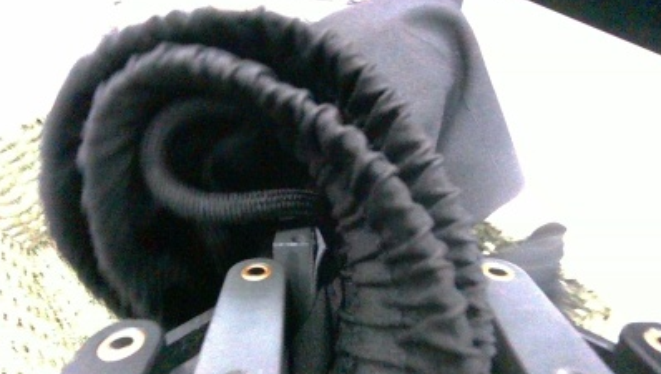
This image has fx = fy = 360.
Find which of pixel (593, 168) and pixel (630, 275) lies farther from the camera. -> pixel (593, 168)
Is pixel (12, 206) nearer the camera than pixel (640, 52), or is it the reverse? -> pixel (12, 206)
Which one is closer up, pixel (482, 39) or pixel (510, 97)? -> pixel (510, 97)
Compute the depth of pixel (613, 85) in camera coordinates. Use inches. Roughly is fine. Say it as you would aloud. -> eighteen inches
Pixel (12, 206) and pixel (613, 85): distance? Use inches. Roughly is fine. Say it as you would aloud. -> twenty-seven inches
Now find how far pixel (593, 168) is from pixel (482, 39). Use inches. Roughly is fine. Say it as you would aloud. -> ten inches
